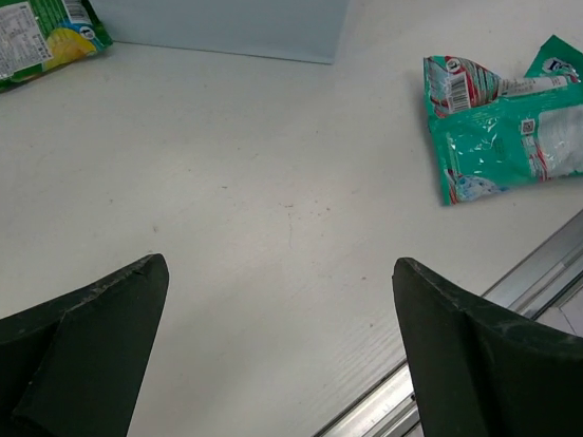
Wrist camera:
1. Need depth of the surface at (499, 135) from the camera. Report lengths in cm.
34.8 centimeters
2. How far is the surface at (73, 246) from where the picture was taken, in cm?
33.4 centimeters
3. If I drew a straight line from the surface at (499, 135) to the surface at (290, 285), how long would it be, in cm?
21.6 centimeters
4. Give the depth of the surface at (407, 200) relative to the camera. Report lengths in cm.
36.2 centimeters
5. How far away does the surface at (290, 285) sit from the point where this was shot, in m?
0.337 meters
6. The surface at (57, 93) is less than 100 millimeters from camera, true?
no
